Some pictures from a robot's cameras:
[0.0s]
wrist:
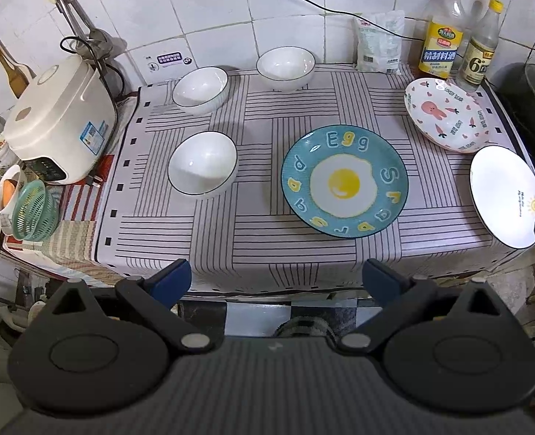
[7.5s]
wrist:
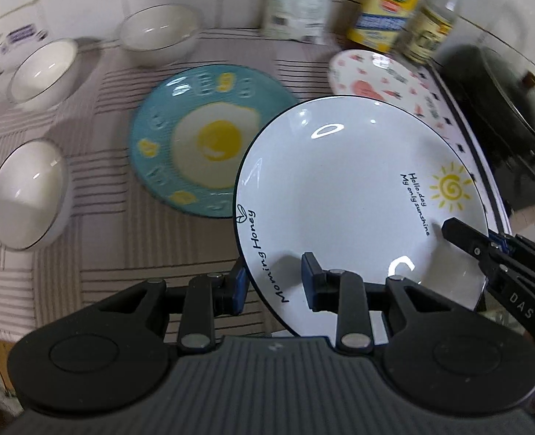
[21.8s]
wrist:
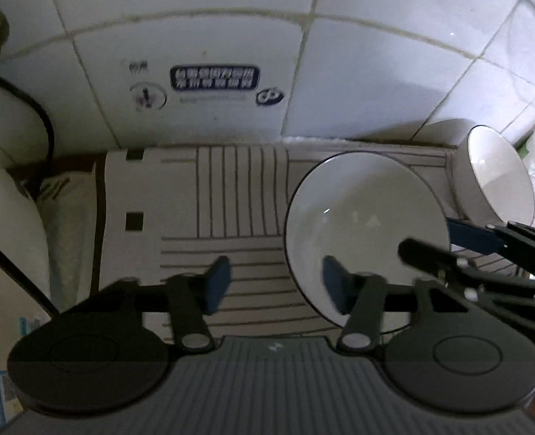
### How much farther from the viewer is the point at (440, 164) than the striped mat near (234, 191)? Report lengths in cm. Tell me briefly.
By about 4.2 cm.

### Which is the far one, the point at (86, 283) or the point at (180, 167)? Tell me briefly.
The point at (180, 167), I'd say.

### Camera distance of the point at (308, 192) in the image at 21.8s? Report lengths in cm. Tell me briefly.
Around 16.9 cm.

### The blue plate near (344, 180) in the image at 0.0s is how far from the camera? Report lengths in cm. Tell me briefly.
Estimated at 43.5 cm.

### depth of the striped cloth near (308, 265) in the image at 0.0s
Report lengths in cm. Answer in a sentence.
Its depth is about 40.9 cm.

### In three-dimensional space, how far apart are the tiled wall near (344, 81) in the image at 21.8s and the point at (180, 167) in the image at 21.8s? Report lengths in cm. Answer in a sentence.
I get 14.5 cm.

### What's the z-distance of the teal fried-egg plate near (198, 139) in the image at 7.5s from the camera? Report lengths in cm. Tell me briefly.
Maybe 28.5 cm.

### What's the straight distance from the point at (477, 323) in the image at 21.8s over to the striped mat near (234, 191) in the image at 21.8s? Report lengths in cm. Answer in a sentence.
I'd say 18.5 cm.

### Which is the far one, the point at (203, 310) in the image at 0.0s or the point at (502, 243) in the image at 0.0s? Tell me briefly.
The point at (203, 310) in the image at 0.0s.

